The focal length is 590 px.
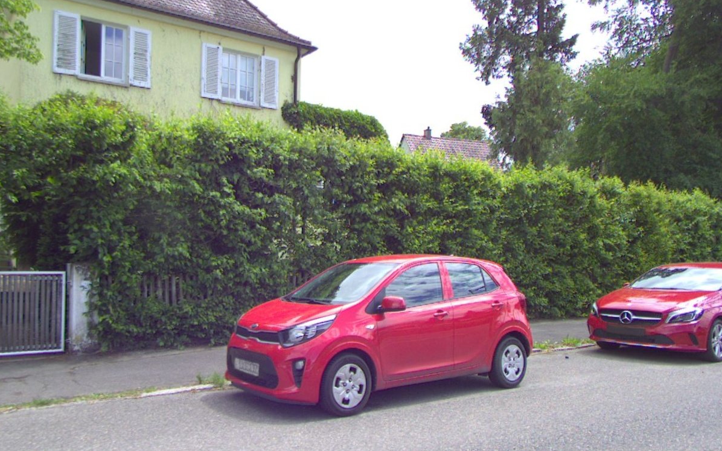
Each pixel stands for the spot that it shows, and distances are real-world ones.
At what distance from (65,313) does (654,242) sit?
1431 centimetres

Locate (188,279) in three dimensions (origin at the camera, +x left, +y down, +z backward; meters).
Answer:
(2.63, 0.79, -8.76)

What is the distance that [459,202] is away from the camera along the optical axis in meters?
11.9

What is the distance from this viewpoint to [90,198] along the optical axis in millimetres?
7988

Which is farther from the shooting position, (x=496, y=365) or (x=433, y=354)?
(x=496, y=365)

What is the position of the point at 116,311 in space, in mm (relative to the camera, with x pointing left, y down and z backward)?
(3472, 1169, -8022)

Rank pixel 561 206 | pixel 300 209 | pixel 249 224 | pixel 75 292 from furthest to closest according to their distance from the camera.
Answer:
pixel 561 206 > pixel 300 209 > pixel 249 224 > pixel 75 292

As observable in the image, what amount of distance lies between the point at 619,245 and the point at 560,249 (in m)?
1.97

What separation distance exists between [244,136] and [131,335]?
3.47 metres

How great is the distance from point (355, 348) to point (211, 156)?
476 cm

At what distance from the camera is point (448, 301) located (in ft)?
21.5

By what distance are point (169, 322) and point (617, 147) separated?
1067 inches

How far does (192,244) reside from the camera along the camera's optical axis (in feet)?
28.9

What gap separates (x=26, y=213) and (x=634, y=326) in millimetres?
9747

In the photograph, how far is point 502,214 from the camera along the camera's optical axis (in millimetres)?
12983

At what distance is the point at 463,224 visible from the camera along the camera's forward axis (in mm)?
13060

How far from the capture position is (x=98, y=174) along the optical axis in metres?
7.82

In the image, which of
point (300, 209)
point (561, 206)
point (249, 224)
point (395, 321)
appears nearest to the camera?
point (395, 321)

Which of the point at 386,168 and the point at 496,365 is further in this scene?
the point at 386,168

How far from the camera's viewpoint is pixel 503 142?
22.5m

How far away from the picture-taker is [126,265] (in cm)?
818

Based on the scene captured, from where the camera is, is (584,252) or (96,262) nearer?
(96,262)

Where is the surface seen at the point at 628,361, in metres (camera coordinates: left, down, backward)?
(-3.68, 1.84, -8.83)
